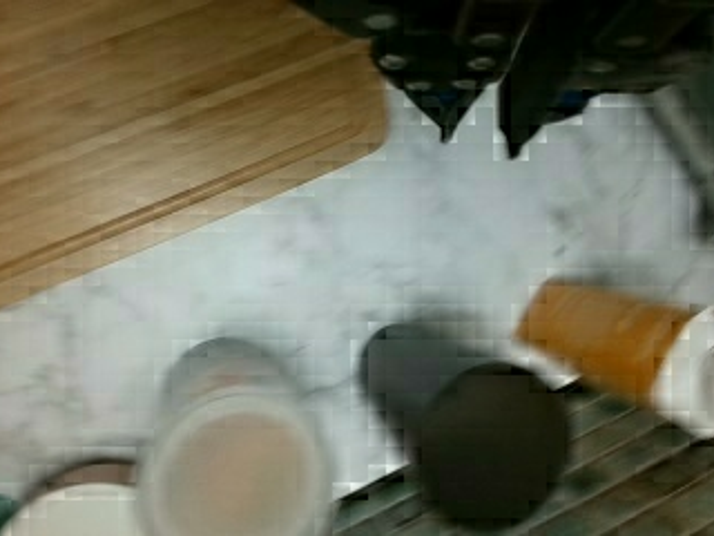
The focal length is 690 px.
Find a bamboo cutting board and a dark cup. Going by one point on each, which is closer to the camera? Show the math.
Bamboo cutting board: pixel (85, 123), depth ≈ 43.5 cm
Dark cup: pixel (478, 418), depth ≈ 35.7 cm
Compare the depths: 35.7 < 43.5
Closer to the camera: dark cup
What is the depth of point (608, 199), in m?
0.541
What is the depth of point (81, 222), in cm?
44.4
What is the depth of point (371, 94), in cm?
46.6
